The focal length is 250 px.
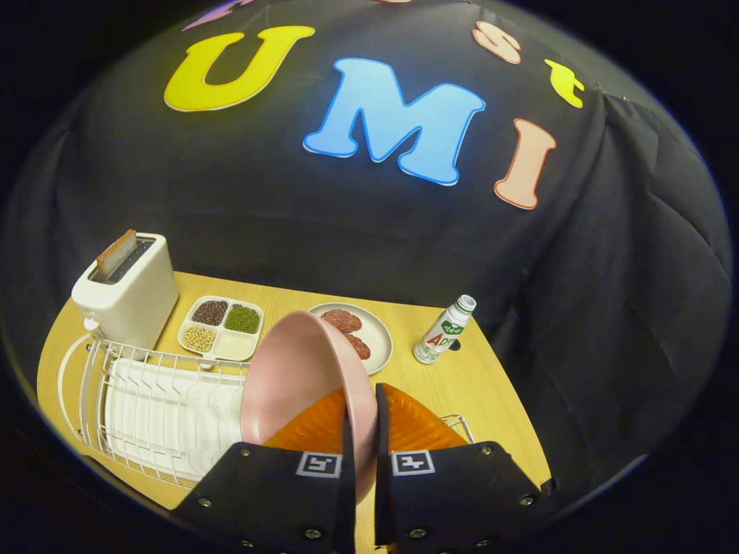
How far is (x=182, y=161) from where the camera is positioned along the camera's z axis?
37.8 centimetres

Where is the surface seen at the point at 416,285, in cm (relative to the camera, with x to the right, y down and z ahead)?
(13.4, 2.6, 70.7)

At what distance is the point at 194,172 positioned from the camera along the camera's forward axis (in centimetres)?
40.5

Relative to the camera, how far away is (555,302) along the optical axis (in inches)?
26.96

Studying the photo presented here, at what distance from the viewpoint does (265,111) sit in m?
0.37

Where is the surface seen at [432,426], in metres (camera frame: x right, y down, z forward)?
(0.027, 0.072, 0.087)

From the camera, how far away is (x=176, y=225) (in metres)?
0.46

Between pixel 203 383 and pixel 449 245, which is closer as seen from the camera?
pixel 203 383

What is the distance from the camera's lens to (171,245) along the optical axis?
1.596 feet

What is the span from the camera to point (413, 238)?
61.6 cm

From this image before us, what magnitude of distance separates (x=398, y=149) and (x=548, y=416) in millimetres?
1037

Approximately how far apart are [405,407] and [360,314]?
18.91 inches

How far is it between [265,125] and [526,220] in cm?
73.0

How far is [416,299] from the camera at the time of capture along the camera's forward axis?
2.435 feet

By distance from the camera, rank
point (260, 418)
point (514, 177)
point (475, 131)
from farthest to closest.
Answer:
point (514, 177), point (475, 131), point (260, 418)

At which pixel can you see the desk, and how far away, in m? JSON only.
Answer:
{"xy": [476, 385], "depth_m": 0.500}

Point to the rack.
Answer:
(154, 408)

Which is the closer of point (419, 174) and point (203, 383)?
point (203, 383)

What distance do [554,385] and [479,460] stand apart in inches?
34.83
